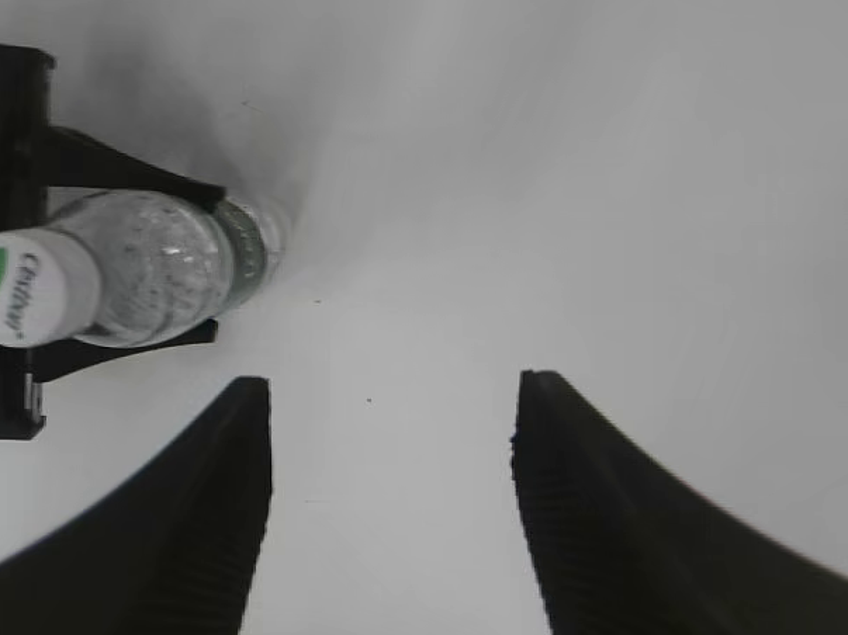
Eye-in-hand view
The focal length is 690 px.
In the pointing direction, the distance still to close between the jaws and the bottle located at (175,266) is 0.137m.
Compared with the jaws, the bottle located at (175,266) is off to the left.
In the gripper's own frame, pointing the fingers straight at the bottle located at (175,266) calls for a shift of 0.079m to the left and 0.027m down.
